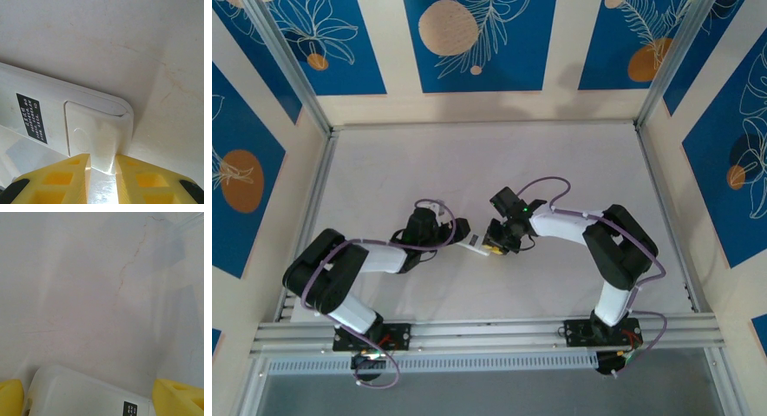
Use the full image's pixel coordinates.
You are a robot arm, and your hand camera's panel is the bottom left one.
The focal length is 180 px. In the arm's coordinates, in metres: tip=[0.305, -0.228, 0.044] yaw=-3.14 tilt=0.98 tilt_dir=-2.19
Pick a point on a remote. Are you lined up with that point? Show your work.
Remote: at (88, 409)
Where the gripper would land if lowered vertically: (74, 387)
Offset right in the picture ≈ 0.011 m
Offset up in the picture ≈ -0.012 m
Picture right, in the arm's axes = (cos(yaw), sin(yaw)) = (cos(-3.14), sin(-3.14)) = (-1.000, -0.002)
Picture up, in the arm's axes = (-sin(yaw), cos(yaw)) = (0.002, -1.000)
Move = offset right * picture right + offset up * picture up = 0.011 * (-1.000, -0.002) + (-0.012) * (0.002, -1.000) = (-0.011, 0.012) m
New position = tip + move = (0.305, -0.228) + (-0.011, 0.012) = (0.294, -0.216) m
Length of the move = sqrt((-0.011)^2 + 0.012^2) = 0.016 m
Lined up (within 0.02 m)? 0.016 < 0.02, so yes
